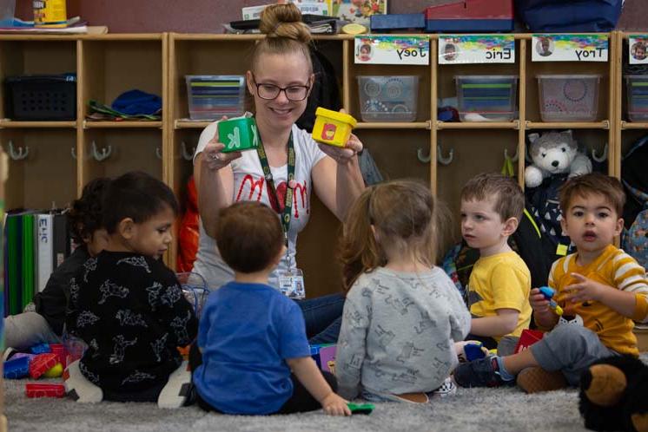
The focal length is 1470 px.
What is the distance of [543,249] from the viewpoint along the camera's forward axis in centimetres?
626

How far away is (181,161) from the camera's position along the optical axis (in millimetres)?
6715

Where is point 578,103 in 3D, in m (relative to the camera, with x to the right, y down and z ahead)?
(1.13, -0.50, 6.54)

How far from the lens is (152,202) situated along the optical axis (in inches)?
150

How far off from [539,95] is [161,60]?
183 cm

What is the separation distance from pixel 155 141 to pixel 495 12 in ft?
5.91

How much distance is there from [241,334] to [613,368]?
2.73 feet

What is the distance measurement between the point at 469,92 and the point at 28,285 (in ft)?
7.00

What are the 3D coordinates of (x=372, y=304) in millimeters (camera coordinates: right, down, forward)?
(117, 215, 3585)

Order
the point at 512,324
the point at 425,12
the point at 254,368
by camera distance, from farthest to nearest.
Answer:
the point at 425,12 → the point at 512,324 → the point at 254,368

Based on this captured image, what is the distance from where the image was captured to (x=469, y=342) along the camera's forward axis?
4.34 meters

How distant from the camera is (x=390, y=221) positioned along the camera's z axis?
143 inches

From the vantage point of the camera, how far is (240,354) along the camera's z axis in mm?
3336

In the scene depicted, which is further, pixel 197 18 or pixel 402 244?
pixel 197 18

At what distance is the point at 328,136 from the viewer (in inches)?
170

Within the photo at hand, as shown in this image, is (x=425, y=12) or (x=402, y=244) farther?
(x=425, y=12)

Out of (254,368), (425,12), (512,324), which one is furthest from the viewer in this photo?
(425,12)

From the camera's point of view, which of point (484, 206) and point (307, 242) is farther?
point (307, 242)

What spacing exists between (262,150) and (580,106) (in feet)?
7.02

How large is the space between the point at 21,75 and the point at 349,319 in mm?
3547

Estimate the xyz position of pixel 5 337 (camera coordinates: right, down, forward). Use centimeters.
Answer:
(-108, 41, 498)

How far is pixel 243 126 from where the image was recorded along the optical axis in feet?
13.9

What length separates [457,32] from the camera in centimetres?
647
